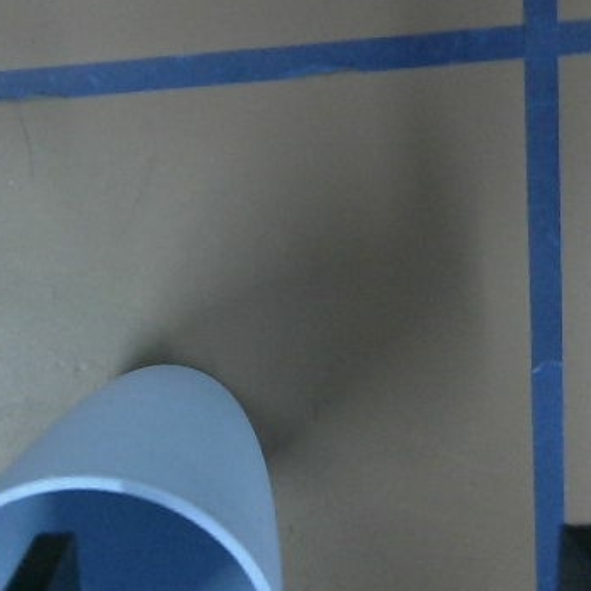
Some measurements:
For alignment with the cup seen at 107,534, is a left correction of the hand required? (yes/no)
yes
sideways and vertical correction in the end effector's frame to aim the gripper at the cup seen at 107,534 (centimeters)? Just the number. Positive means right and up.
[-5.7, -3.4]
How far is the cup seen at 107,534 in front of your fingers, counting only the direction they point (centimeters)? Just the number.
7.6
